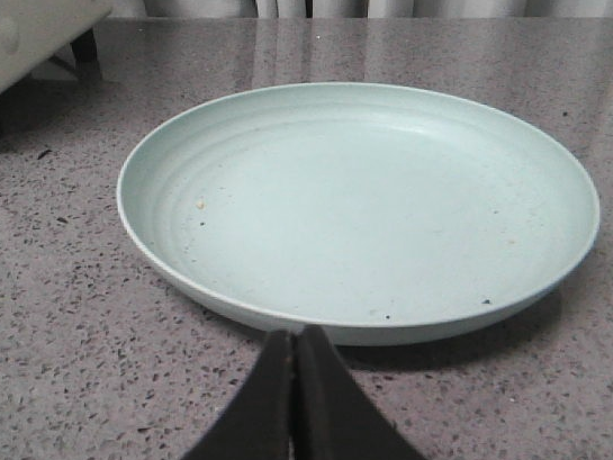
How far into the scene is the point at 254,451, counting from the camera?
Around 7.2 cm.

For my depth test, please say which of the point at 573,451 and the point at 99,244 is the farther object.
The point at 99,244, it's more distant.

Could you estimate how far the point at 75,255 is from the camera?
It's roughly 24.0 cm from the lens.

Judging from the image, how far is the point at 348,203 from the point at 99,244?
I get 11.6 cm.

